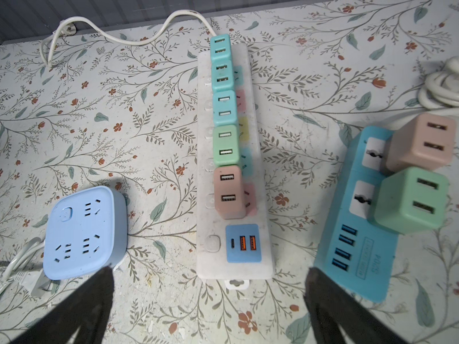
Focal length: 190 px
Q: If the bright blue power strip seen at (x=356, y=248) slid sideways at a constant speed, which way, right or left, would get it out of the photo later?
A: left
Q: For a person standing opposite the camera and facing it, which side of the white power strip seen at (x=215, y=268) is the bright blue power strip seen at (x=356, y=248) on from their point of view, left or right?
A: left
